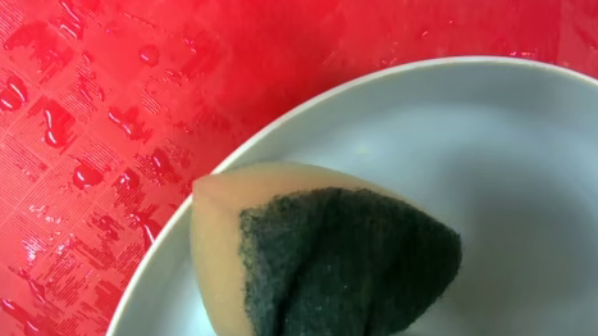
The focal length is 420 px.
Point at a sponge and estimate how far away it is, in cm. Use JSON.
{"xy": [324, 262], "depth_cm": 7.5}
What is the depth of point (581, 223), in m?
0.125
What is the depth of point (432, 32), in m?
0.114
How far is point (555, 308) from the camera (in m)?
0.127
